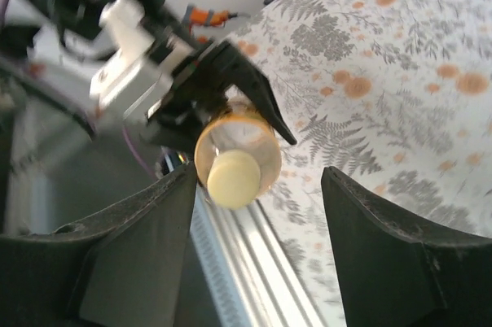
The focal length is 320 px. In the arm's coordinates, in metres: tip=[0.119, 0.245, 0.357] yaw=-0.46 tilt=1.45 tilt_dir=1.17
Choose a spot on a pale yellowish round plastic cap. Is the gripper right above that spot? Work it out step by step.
Pale yellowish round plastic cap: at (234, 178)
Going straight down, the gripper lands at: (374, 277)
Offset right in the image ≈ -0.025 m
Offset up in the image ≈ 0.010 m
Image right, in the arm's axes = (cos(yaw), sin(yaw)) = (cos(-0.46), sin(-0.46)) = (0.896, -0.444)
Image up, in the arm's axes = (-sin(yaw), cos(yaw)) = (0.444, 0.896)
Move = offset right × image right + offset up × image up = -0.025 × (0.896, -0.444) + 0.010 × (0.444, 0.896) = (-0.018, 0.020) m
Goal = tip + move = (0.119, 0.245) + (-0.018, 0.020) = (0.101, 0.265) m
Distance to move = √((-0.018)² + 0.020²) = 0.027 m
Lined up (within 0.02 m)? 0.027 ≥ 0.02, so no
